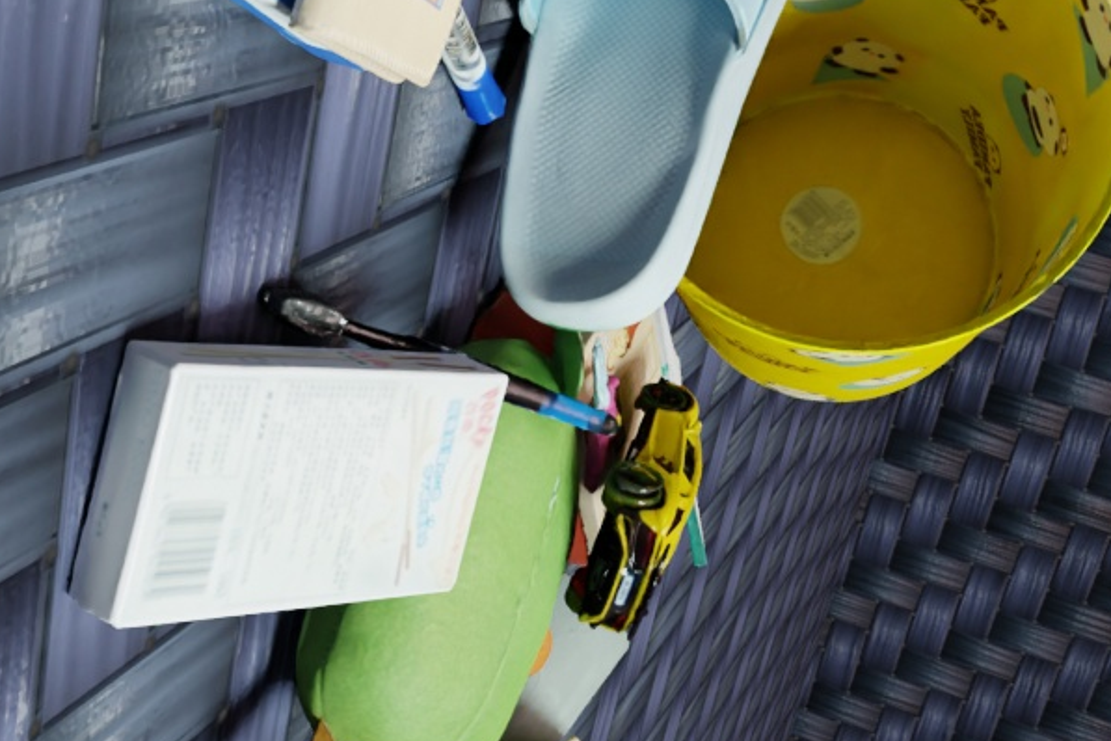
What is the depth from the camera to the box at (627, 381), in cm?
85.4
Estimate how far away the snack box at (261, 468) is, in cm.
56.7
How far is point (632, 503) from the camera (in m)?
0.75
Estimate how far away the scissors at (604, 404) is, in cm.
73.1
